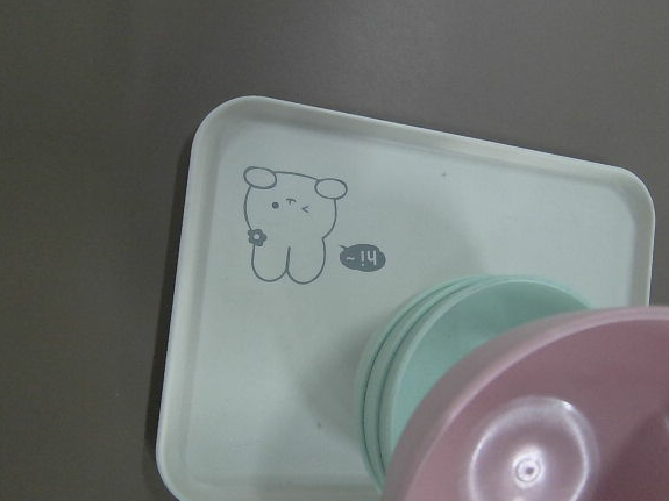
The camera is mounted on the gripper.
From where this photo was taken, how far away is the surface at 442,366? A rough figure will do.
About 11in.
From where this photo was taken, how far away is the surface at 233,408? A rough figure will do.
About 12in.
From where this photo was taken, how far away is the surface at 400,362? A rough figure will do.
About 9in.
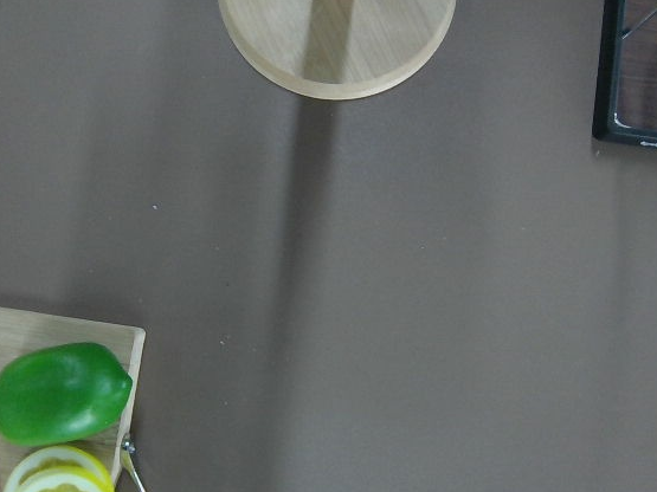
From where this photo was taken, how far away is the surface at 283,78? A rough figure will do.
About 13in.
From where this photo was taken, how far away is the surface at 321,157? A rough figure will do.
About 13in.
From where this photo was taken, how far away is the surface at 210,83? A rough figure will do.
About 14in.
